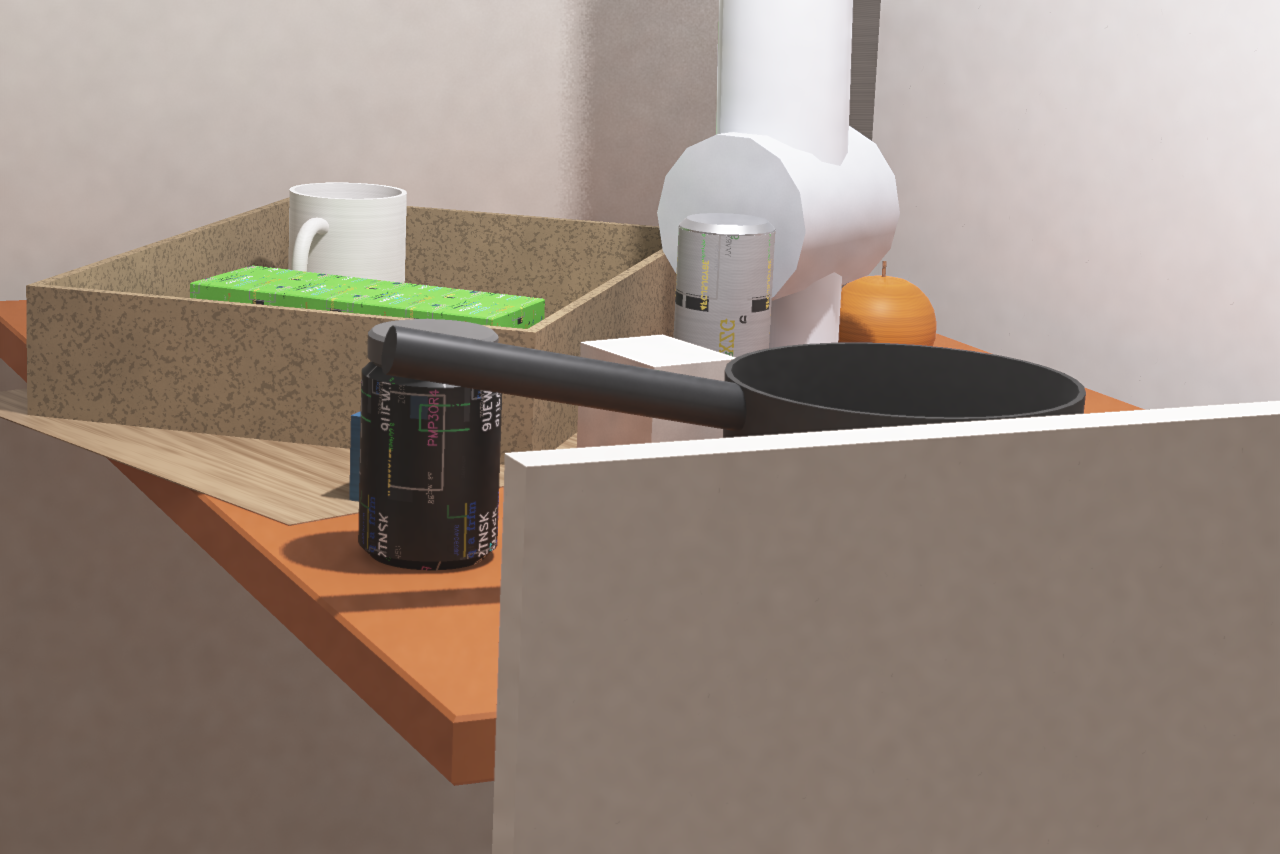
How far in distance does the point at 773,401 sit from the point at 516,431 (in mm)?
272

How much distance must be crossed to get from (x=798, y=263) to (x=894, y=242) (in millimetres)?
638

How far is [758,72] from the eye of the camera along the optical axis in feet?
4.877

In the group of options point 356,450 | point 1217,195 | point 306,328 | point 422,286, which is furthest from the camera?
point 1217,195

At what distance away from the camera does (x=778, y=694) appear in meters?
0.994

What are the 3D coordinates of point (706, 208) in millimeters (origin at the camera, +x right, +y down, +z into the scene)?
(38, -124, 1501)

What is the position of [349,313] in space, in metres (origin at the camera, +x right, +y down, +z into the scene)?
(-0.159, -0.062, 1.446)

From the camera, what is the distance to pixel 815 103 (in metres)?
1.490

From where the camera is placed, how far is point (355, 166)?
1.975 meters

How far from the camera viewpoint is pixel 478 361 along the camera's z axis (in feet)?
3.816

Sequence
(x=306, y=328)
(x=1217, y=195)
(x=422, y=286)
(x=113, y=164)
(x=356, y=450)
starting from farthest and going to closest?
(x=113, y=164), (x=1217, y=195), (x=422, y=286), (x=306, y=328), (x=356, y=450)

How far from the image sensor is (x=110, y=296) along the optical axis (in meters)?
1.475

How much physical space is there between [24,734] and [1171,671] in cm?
112.6

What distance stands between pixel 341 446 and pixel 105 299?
15.8 centimetres

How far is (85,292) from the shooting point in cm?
147.8

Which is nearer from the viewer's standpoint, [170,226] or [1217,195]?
[1217,195]

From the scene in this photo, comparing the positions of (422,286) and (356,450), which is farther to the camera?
(422,286)

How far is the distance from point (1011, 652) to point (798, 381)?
1.010 feet

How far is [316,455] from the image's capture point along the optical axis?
4.723 ft

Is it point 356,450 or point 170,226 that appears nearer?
point 356,450

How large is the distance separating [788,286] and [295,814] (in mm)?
785

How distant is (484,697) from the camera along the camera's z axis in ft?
3.484

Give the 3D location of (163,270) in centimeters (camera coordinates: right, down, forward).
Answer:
(-29.8, -9.8, 164.9)
